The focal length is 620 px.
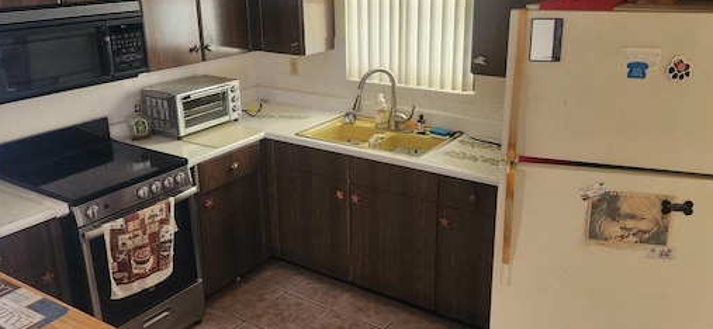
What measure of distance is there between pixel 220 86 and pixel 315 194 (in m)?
0.78

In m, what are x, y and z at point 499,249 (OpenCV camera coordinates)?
(0.52, 0.31, 2.27)

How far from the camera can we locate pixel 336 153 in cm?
308

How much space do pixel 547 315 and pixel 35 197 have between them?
203cm

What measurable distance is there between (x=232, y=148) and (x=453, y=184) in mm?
1114

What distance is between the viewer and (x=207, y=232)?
307 centimetres

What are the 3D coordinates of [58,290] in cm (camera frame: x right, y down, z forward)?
(-118, 50, 245)

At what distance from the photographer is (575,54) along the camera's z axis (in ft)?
6.39

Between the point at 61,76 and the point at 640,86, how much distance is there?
2.16 meters

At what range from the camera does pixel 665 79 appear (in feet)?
6.15

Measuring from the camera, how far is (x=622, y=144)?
1990 mm

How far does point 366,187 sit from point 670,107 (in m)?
1.49

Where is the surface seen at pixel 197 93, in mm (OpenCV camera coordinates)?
(-821, -367, 3172)

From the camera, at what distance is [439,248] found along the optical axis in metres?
2.91

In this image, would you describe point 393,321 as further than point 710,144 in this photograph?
Yes

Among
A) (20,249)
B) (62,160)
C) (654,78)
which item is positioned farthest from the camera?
(62,160)

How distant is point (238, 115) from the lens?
347 centimetres

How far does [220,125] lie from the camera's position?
3395 millimetres

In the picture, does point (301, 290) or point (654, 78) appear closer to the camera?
point (654, 78)

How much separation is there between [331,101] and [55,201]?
5.62 ft

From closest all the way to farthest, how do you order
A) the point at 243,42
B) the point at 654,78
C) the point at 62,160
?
the point at 654,78, the point at 62,160, the point at 243,42

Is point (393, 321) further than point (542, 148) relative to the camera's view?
Yes

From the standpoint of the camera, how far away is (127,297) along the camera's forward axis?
104 inches
